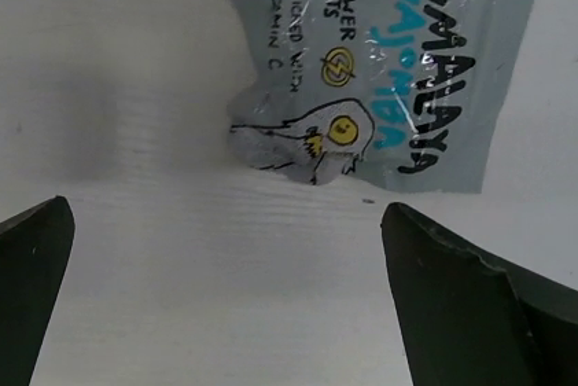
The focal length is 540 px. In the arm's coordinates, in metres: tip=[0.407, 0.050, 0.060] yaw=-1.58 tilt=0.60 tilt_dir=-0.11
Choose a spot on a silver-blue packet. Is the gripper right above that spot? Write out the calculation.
Silver-blue packet: pixel (383, 36)
Where the gripper would land: (222, 165)
Error right in the image ≈ 0.052 m
Error up in the image ≈ 0.046 m
Image right, in the arm's axes = (cos(yaw), sin(yaw)) = (cos(-1.58), sin(-1.58)) = (-0.009, -1.000)
Image up, in the arm's axes = (-sin(yaw), cos(yaw)) = (1.000, -0.009)
Move = error right × image right + error up × image up = 0.052 × (-0.009, -1.000) + 0.046 × (1.000, -0.009) = (0.046, -0.052) m
New position = tip + move = (0.407, 0.050) + (0.046, -0.052) = (0.453, -0.002) m
Distance to move = √(0.046² + (-0.052)²) = 0.069 m
Lined up (within 0.02 m)? 0.069 ≥ 0.02, so no
